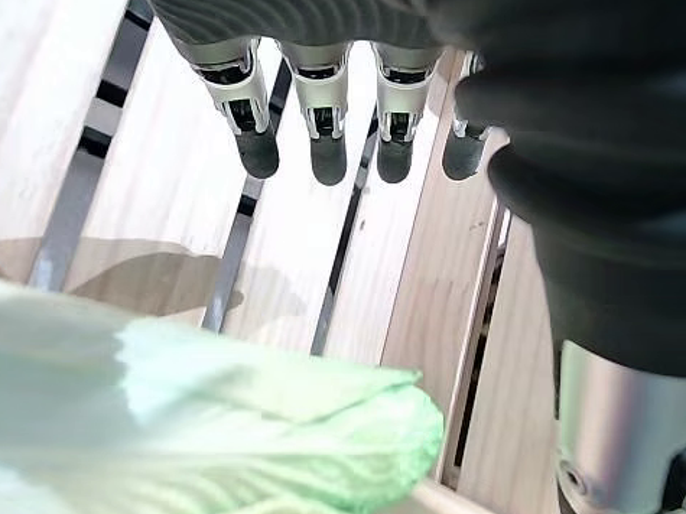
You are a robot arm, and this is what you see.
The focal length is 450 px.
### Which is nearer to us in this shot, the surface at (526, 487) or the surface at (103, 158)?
surface at (103, 158)

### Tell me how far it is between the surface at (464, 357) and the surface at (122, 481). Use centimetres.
19.7

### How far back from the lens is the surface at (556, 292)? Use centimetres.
5.9

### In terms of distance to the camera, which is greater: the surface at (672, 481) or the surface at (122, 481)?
surface at (122, 481)

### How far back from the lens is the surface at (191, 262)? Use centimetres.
21.2

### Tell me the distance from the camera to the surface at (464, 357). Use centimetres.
26.9

